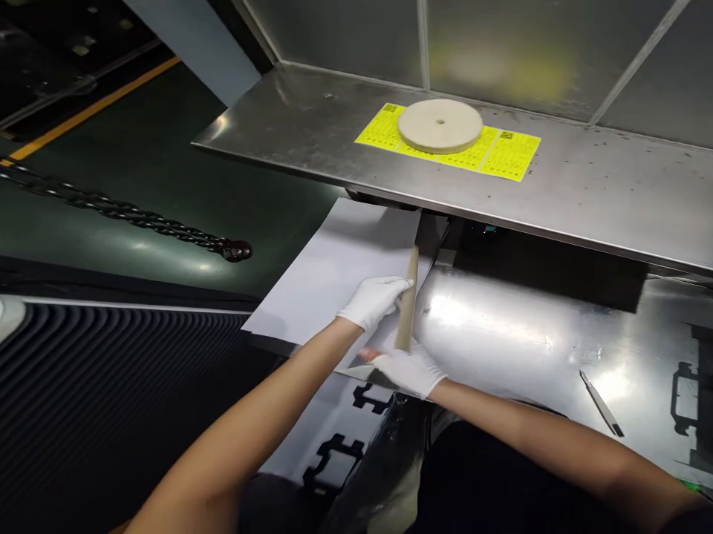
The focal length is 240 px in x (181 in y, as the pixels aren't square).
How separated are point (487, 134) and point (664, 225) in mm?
239

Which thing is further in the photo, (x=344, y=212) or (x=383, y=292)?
(x=344, y=212)

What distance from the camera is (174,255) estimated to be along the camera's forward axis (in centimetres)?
216.3

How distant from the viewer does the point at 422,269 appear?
57.5 centimetres

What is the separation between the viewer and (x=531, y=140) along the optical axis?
0.231 m

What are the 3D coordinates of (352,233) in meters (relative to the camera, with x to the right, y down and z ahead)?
(-0.008, -0.115, 0.677)

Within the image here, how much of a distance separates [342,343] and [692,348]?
81.0 cm

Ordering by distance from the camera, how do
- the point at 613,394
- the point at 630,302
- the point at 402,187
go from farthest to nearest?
the point at 630,302, the point at 613,394, the point at 402,187

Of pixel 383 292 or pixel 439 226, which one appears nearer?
pixel 383 292

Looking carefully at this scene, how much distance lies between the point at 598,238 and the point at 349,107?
0.363 m

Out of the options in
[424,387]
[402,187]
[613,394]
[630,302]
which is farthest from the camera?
[630,302]

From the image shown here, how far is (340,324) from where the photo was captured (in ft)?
1.186

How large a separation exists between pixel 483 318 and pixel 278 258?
4.963 ft

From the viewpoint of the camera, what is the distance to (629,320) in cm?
41.4

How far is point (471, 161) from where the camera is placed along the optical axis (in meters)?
0.247

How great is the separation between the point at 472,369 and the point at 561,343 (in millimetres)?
233

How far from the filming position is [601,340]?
421 mm

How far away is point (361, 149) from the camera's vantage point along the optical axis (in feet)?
0.980

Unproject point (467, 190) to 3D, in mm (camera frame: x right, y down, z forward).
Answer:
(113, -110, 237)

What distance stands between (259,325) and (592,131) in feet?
2.537

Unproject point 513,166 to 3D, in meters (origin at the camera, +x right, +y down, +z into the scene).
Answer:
(0.167, -0.151, 0.228)

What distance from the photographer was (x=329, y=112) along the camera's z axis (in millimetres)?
335

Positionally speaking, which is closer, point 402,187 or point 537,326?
point 402,187
